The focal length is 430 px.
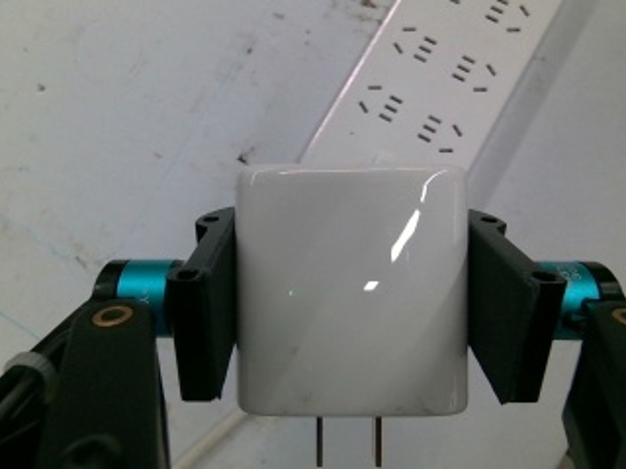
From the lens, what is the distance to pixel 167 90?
28.8 cm

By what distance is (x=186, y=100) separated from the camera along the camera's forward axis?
286 millimetres

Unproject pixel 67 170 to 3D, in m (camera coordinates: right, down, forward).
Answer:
(-0.167, -0.043, 0.285)

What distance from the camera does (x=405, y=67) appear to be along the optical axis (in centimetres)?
25.1

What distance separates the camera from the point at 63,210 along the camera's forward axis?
28.2 cm

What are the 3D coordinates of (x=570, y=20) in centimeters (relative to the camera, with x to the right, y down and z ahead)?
(16.9, -14.1, 27.9)

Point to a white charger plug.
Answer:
(349, 290)

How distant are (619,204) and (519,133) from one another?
74 millimetres

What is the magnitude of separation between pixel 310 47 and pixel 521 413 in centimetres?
26.6

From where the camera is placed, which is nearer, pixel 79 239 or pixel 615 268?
pixel 615 268

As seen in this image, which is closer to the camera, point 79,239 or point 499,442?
point 499,442

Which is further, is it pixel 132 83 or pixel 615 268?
pixel 132 83

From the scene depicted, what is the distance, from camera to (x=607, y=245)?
0.260 m

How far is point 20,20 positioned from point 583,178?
1.313 feet

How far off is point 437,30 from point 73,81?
0.805 ft

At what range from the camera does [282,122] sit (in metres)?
0.281

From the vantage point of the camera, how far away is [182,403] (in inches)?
10.28

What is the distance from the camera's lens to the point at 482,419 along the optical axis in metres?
0.251
